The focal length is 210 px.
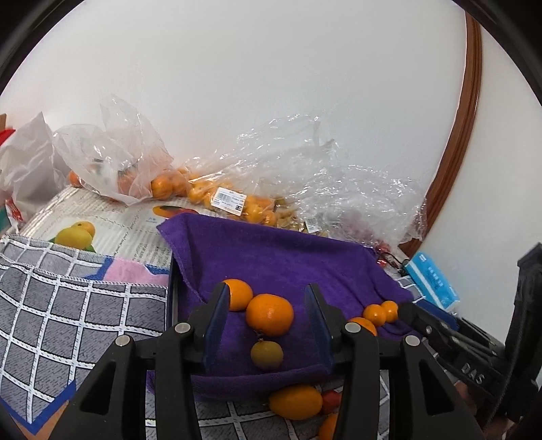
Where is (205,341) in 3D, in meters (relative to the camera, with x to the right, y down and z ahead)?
(-0.024, 0.041, 0.071)

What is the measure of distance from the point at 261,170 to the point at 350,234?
21.5 cm

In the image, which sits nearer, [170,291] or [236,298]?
[170,291]

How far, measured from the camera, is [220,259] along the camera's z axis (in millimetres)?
252

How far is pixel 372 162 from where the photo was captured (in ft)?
1.552

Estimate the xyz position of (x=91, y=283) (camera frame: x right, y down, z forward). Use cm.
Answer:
(-17.1, 4.7, 14.6)

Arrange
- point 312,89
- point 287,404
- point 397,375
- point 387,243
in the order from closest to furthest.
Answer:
1. point 397,375
2. point 287,404
3. point 312,89
4. point 387,243

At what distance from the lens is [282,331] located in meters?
0.171

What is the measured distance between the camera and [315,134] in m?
0.323

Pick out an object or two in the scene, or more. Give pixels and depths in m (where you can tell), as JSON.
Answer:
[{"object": "purple towel", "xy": [288, 257], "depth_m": 0.310}, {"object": "grey chequered cloth", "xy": [68, 311]}, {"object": "small yellow-green fruit", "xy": [267, 354], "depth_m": 0.144}]

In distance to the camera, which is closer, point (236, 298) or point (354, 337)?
point (354, 337)

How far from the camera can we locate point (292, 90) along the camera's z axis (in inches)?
13.61

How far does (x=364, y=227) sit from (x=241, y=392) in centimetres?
37.1

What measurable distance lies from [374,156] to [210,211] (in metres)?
0.426

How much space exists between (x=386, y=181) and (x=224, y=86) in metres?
0.344

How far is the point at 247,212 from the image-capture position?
34.9 cm

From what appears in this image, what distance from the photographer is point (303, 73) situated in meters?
0.325

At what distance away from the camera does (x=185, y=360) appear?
6.3 centimetres
